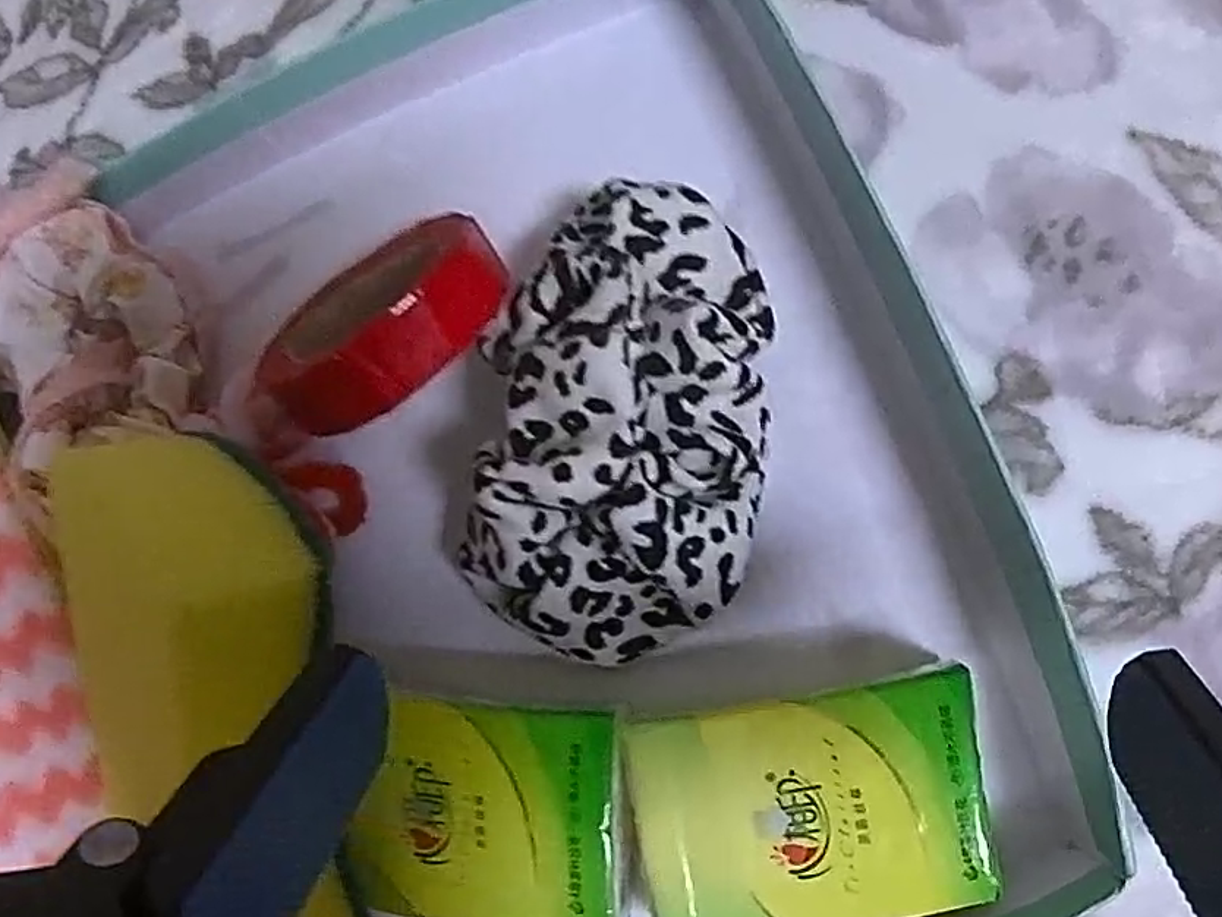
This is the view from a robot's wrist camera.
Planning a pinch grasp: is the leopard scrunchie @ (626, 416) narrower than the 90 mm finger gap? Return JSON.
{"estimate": true}
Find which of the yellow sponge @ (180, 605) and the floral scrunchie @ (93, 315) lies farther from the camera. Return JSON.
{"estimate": "floral scrunchie"}
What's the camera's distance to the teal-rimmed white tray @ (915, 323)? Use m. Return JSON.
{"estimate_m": 0.171}
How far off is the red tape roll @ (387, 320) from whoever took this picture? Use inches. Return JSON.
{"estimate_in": 6.0}
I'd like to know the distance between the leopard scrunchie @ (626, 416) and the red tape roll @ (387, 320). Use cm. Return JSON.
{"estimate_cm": 4.7}
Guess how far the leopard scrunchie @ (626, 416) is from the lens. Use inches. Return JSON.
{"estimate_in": 6.0}
